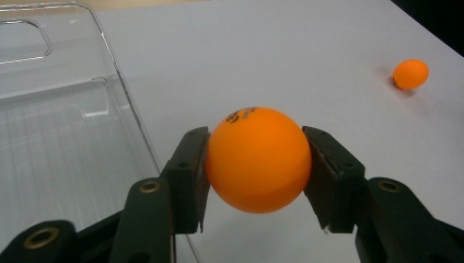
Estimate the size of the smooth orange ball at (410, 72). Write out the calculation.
Actual span ≈ 3.9 cm
Opposite edges: (410, 59), (410, 89)
Span in the image = 89 − 59 = 30 px
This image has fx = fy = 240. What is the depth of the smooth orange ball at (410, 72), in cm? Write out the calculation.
Distance from the camera = focal length × actual span / span in the image = 240 × 3.9 / 30 = 31.2 cm
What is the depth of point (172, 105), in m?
0.238
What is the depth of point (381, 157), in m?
0.263
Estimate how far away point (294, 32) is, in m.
0.354
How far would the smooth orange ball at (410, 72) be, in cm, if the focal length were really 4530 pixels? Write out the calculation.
Distance from the camera = focal length × actual span / span in the image = 4530 × 3.9 / 30 = 588.9 cm
